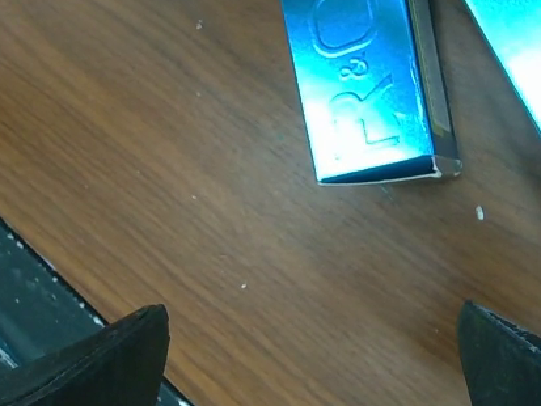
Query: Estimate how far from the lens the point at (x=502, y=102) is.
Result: 19.2cm.
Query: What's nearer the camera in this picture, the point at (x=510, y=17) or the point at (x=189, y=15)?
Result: The point at (x=510, y=17).
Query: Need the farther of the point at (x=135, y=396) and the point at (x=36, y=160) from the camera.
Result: The point at (x=36, y=160).
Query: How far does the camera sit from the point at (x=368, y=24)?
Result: 16.2cm.
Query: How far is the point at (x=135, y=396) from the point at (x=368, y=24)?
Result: 12.6cm.
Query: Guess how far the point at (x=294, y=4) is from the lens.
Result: 17.4cm.
